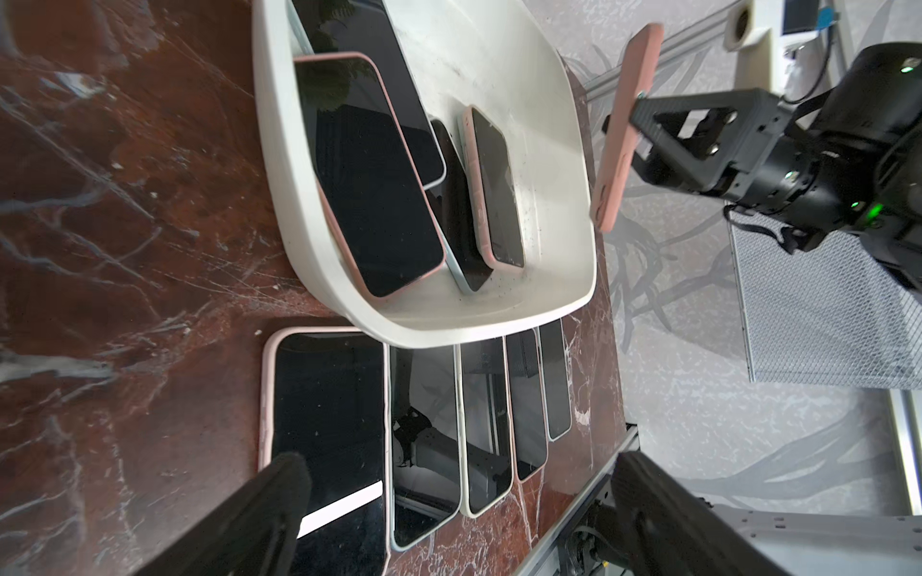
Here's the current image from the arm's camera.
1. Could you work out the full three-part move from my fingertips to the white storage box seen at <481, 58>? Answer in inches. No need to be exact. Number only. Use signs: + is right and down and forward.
[1, -5, 14]
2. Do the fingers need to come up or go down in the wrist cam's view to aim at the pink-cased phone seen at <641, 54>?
up
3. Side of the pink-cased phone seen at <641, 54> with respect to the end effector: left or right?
right
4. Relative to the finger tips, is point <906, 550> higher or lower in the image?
lower
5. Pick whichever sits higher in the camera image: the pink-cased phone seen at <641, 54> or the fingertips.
the pink-cased phone seen at <641, 54>
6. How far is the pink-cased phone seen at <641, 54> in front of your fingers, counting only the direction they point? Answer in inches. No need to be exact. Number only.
9
